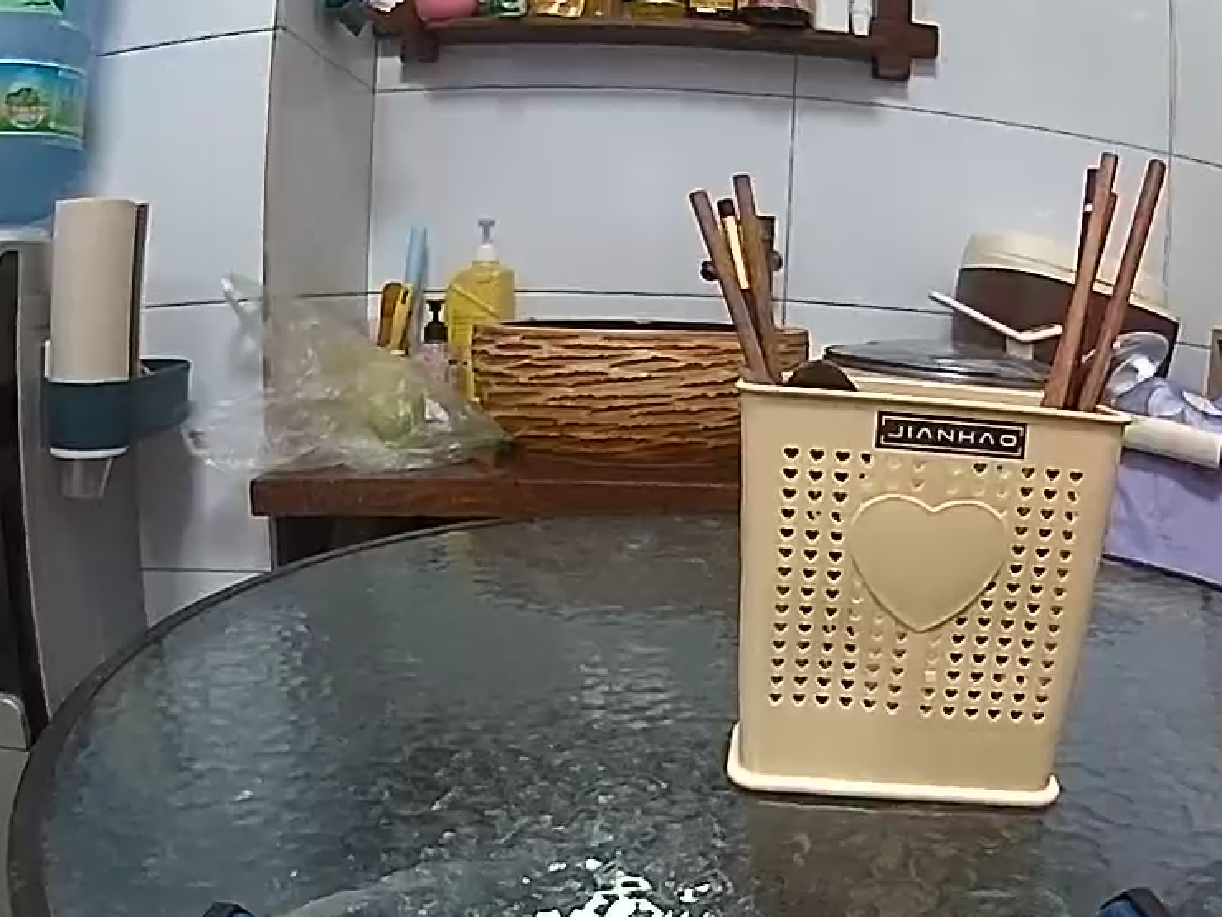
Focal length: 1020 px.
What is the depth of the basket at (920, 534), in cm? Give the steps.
Actual size: about 13.0 cm
Opposite edges: (741, 581), (1091, 601)
Apparent size = sqrt((1091 - 741)^2 + (601 - 581)^2) = 351 px
Distance from the camera = focal length * actual size / apparent size = 1020 * 13.0 / 351 = 37.8 cm
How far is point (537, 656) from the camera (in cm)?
52.8
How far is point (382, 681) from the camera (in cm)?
48.6
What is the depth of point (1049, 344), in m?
1.08
